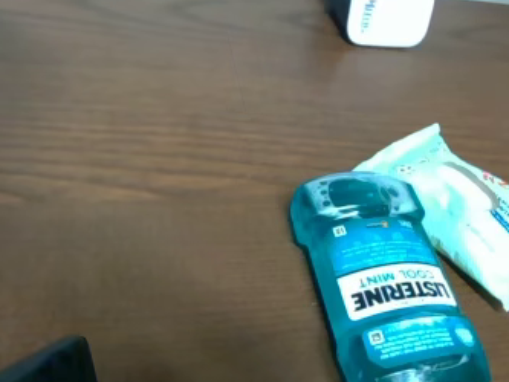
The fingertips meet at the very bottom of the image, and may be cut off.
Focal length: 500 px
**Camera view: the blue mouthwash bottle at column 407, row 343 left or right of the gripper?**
Right.

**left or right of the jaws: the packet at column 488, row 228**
Right.

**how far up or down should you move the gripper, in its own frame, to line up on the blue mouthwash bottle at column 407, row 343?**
0.08 m down.

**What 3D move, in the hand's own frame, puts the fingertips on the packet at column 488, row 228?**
0.09 m right; 0.07 m down; 0.18 m forward.

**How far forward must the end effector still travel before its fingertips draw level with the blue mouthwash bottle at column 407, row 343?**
0.09 m.

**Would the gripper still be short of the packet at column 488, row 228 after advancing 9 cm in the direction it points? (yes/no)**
Yes.

